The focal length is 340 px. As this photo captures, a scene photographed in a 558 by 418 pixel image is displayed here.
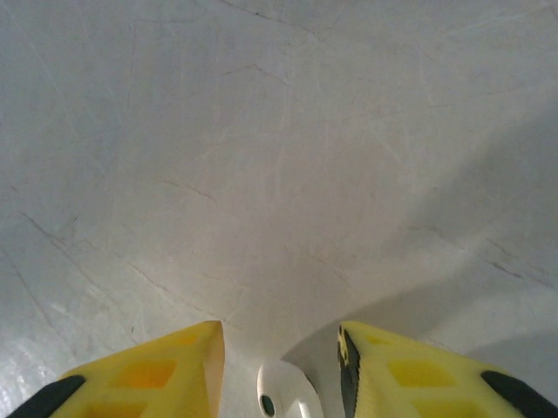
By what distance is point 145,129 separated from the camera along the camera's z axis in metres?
0.11

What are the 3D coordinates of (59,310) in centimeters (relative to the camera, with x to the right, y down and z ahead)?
(-7.7, 3.6, 12.2)

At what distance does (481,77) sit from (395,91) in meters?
0.02

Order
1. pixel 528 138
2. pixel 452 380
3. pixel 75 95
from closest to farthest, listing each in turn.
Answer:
pixel 452 380 < pixel 528 138 < pixel 75 95

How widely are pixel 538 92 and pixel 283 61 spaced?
68mm

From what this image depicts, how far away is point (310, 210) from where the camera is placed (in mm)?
102

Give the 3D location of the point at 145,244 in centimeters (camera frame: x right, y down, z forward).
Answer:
(-4.3, 1.1, 11.3)

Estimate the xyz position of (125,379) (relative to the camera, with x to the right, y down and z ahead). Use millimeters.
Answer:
(-30, 34, 68)

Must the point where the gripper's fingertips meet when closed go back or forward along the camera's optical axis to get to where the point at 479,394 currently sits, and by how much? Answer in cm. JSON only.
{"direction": "back", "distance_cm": 3.6}

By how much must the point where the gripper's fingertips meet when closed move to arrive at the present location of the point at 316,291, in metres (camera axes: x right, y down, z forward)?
(0.011, -0.011, 0.011)

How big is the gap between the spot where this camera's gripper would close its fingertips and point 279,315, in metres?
0.01

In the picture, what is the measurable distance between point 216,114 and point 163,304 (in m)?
0.06

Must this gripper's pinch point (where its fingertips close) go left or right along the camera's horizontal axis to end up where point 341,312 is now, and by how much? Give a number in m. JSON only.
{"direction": "right", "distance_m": 0.018}

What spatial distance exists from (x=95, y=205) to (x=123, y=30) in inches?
2.30

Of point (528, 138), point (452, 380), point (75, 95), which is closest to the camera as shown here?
point (452, 380)

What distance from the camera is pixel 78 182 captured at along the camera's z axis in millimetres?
117

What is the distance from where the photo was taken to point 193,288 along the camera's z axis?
11.1 centimetres

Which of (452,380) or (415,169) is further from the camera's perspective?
(415,169)

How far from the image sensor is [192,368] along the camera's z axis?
6.6cm

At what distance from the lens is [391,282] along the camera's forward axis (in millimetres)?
99

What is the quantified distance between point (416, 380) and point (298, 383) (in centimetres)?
4.2

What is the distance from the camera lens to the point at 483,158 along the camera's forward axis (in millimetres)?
92

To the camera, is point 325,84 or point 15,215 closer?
point 325,84

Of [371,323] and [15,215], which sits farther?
[15,215]

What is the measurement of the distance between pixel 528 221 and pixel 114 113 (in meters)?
0.13

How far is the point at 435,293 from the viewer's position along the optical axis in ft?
0.32

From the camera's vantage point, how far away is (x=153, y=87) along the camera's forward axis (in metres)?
0.11
